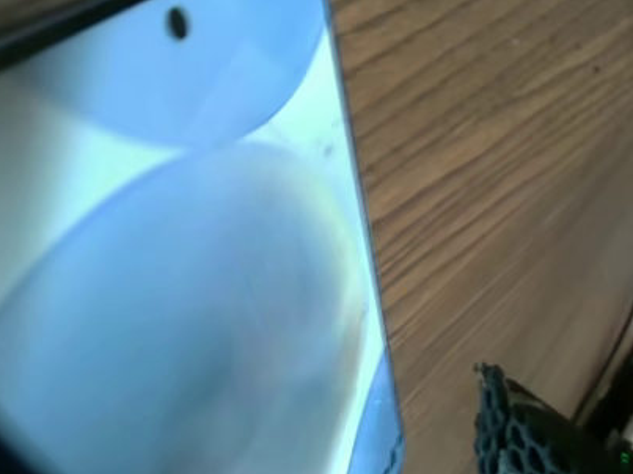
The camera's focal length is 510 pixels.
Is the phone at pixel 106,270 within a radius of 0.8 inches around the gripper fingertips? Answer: No.
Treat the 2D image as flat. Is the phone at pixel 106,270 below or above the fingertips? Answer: Above.
